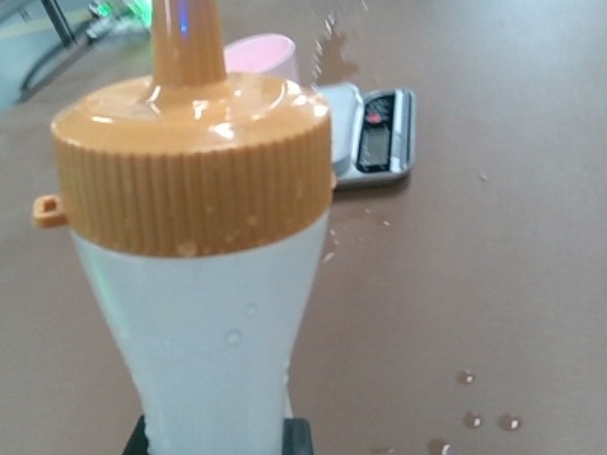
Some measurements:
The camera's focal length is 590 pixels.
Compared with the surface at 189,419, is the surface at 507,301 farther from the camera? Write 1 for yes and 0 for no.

1

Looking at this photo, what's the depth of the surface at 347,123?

55.9 centimeters

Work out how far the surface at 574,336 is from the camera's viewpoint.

36.8 centimeters

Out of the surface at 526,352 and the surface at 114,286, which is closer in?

the surface at 114,286

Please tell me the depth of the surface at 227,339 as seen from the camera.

11.2 centimeters

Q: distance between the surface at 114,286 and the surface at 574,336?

33.4 centimeters

